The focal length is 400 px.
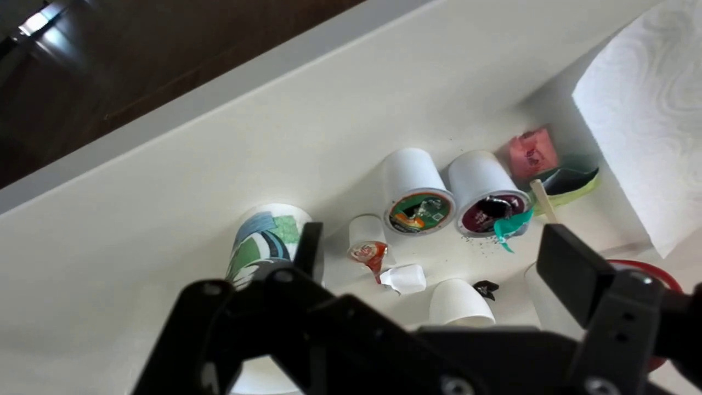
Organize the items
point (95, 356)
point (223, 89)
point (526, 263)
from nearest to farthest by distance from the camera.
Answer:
point (223, 89) < point (526, 263) < point (95, 356)

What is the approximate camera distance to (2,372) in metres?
0.466

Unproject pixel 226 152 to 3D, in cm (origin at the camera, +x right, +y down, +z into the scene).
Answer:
(-8.2, -3.0, 26.0)

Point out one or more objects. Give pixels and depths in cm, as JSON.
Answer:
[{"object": "printed paper cup", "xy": [273, 224], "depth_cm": 28.3}, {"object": "counter", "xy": [181, 159], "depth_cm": 26.1}, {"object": "peeled red lid", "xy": [371, 253], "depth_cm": 31.3}, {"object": "small white cup", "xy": [457, 301], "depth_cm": 39.4}]

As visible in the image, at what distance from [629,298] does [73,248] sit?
0.360m

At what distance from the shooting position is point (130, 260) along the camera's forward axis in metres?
0.334

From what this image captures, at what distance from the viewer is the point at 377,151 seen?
272 millimetres

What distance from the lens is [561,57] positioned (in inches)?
9.20

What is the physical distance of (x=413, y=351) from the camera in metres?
0.077

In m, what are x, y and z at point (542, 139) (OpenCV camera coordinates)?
(0.127, -0.040, 0.271)

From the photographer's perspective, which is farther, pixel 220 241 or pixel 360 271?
pixel 360 271

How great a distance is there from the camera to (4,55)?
33.92 inches

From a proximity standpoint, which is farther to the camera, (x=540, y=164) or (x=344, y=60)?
(x=540, y=164)

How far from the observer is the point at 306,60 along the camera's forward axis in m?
0.223

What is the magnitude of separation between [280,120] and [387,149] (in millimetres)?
74

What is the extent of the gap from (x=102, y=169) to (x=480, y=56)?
9.63 inches

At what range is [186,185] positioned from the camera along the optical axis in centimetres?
27.7

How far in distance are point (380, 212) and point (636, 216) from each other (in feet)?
0.784
